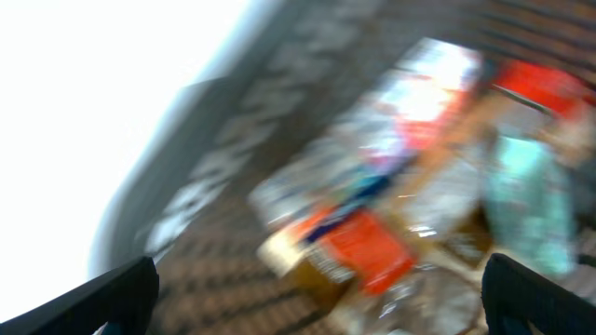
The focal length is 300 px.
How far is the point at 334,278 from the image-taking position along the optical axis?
1.098 ft

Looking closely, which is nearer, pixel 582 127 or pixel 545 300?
pixel 545 300

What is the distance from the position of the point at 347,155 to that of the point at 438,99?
4.42 inches

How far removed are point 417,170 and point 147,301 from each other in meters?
0.269

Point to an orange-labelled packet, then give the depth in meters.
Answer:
[358, 251], 0.305 meters

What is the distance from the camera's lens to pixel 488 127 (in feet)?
0.966

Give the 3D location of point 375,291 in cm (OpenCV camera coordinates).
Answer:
(7.3, 12.0, 29.0)

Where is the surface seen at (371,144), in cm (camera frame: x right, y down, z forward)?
(7.3, -2.4, 31.2)

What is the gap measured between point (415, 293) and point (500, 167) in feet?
0.471

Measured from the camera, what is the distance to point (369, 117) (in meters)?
0.321

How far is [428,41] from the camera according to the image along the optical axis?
0.334m

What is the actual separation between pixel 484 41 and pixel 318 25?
0.177 meters

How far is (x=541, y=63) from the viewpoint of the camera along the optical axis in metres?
0.291

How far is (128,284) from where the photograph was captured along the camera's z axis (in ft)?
0.264

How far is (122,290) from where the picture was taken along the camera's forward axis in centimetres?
7.8

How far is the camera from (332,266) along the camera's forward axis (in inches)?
12.98

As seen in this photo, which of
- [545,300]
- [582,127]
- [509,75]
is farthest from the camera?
[509,75]

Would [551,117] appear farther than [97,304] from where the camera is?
Yes
